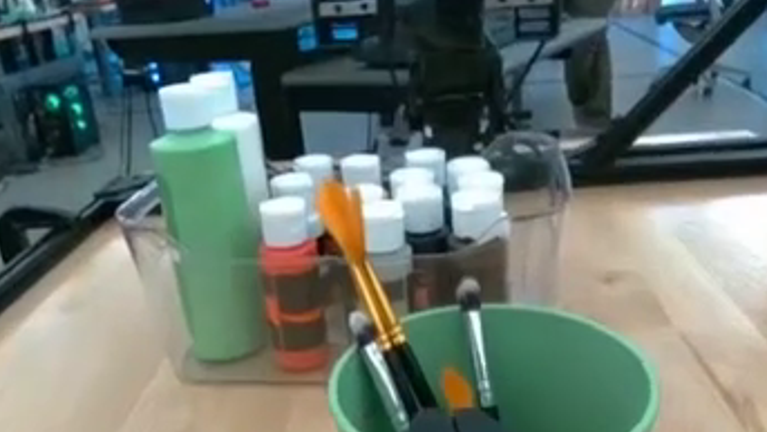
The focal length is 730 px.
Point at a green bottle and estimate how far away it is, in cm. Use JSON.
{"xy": [211, 224], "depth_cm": 42.5}
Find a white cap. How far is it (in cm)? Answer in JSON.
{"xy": [280, 211], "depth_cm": 41.6}
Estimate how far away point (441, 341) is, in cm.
23.2
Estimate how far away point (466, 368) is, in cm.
23.3
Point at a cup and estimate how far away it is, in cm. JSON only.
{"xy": [575, 377], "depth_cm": 22.1}
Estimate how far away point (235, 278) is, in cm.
42.2
